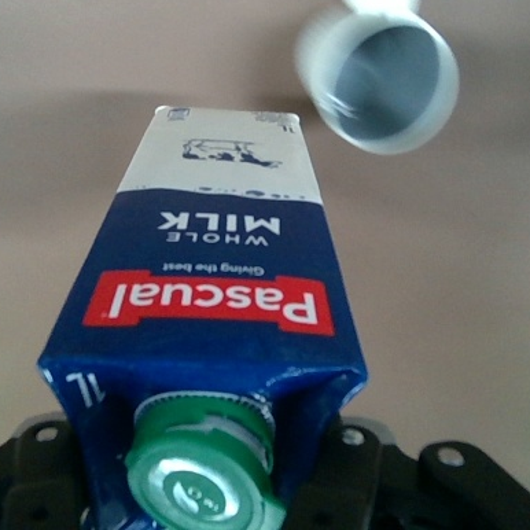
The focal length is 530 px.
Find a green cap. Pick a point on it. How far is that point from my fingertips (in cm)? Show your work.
Where the fingertips would meet: at (213, 407), depth ~ 16.4 cm
Green cap: at (202, 453), depth ~ 9.9 cm
Forward = object depth - fingertip depth = 9.9 - 16.4 = -6.5 cm
Right of the fingertips ~ 0.2 cm
Down from the fingertips ~ -1.6 cm
Distance = sqrt(forward**2 + right**2 + down**2) = sqrt((-6.5)**2 + 0.2**2 + (-1.6)**2) = 6.7 cm
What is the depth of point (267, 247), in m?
0.144
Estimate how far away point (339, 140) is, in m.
0.438
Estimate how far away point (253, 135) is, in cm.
22.5
